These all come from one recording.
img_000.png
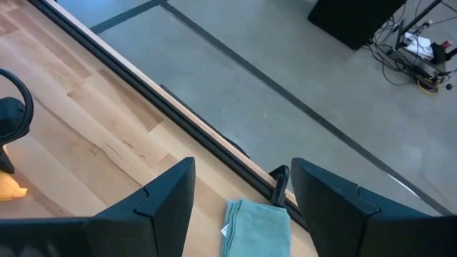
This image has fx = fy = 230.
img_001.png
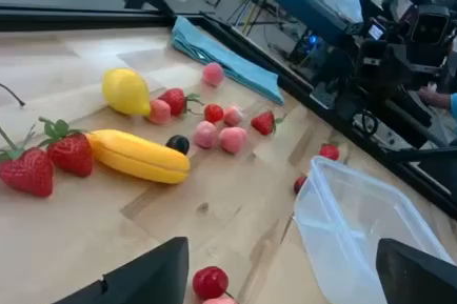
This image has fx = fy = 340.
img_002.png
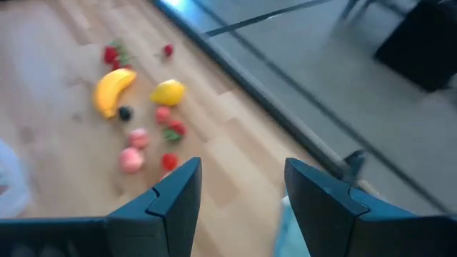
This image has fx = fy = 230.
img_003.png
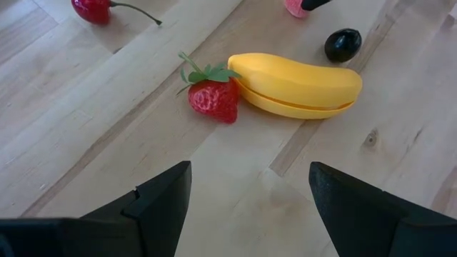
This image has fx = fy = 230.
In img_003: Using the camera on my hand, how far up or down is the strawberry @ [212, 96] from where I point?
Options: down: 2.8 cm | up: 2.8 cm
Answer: up: 2.8 cm
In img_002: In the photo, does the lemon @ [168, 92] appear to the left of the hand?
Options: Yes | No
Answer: Yes
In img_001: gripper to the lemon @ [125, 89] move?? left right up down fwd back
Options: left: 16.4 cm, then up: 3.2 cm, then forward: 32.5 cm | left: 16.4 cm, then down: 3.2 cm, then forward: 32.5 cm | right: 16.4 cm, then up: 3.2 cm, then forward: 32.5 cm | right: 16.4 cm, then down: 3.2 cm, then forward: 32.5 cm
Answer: left: 16.4 cm, then up: 3.2 cm, then forward: 32.5 cm
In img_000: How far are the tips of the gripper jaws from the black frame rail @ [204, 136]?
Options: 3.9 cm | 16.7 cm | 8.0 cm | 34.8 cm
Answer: 34.8 cm
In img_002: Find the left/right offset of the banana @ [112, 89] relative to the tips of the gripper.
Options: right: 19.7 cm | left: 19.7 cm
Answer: left: 19.7 cm
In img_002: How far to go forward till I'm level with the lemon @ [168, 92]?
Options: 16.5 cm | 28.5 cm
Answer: 28.5 cm
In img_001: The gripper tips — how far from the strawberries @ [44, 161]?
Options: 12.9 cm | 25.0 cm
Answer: 25.0 cm
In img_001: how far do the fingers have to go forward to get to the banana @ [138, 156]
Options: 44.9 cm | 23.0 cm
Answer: 23.0 cm
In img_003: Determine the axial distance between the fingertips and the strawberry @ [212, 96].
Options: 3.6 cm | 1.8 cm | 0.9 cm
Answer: 3.6 cm
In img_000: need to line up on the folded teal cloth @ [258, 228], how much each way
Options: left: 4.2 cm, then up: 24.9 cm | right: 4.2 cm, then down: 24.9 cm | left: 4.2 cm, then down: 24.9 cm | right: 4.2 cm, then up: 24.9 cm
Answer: right: 4.2 cm, then down: 24.9 cm
